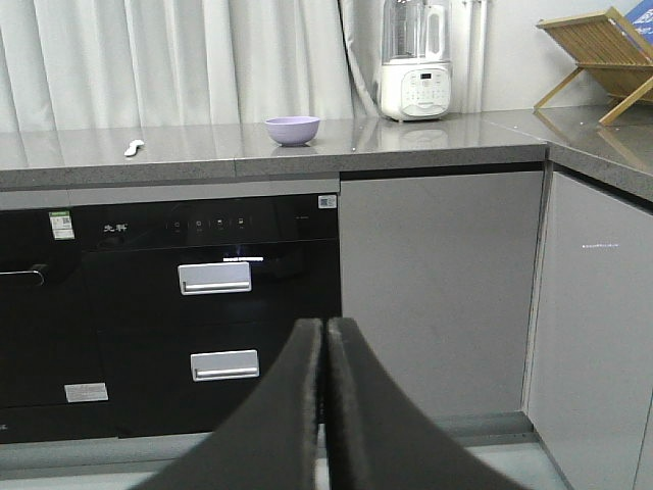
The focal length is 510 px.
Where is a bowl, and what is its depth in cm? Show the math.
Location: (293, 130)
Opposite edges: (267, 131), (316, 131)
Size in pixels = 316 - 267 = 49 px
Real size ≈ 11.4 cm
Distance = focal length × real size / size in pixels = 510 × 11.4 / 49 = 118.7 cm
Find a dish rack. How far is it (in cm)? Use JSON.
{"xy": [604, 43], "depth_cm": 134.3}
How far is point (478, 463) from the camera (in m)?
0.066
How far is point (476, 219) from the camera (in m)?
1.168
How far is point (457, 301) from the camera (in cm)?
123.9
